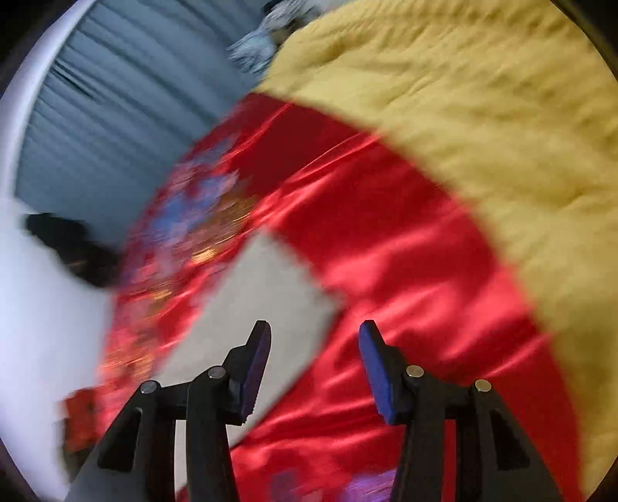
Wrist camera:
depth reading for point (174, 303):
31.0 centimetres.
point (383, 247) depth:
14.3 centimetres.
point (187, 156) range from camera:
95.5 centimetres.
